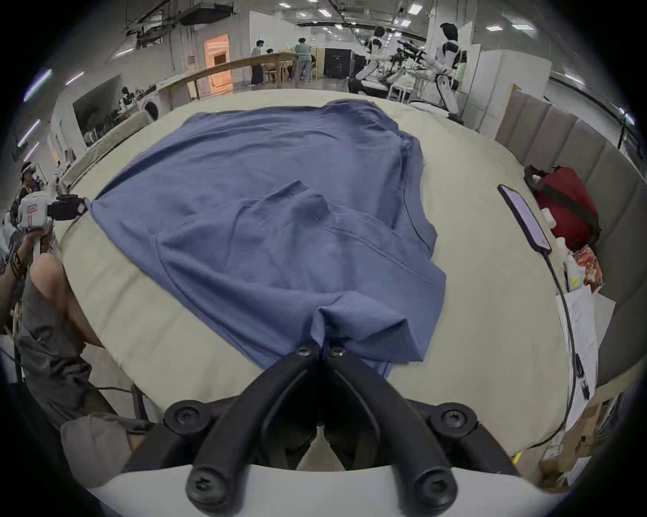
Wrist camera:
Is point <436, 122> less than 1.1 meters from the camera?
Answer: Yes.
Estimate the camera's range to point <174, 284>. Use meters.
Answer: 0.119 meters.
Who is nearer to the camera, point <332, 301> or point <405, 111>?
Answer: Point <332, 301>.
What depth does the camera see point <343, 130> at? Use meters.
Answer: 0.292 meters.
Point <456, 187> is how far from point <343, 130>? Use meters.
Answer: 0.214 meters.
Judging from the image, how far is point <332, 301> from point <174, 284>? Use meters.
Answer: 0.122 meters.
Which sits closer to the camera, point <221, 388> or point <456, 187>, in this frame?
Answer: Point <221, 388>.
